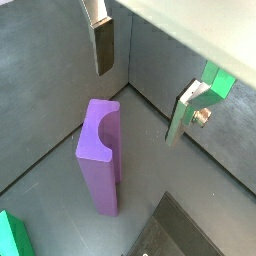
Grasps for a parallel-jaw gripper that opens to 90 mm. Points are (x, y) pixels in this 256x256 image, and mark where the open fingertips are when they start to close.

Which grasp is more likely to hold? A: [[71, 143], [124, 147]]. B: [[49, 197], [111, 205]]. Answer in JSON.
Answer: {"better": "A", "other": "misses"}

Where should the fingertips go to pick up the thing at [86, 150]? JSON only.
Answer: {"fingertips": [[74, 182], [127, 120]]}

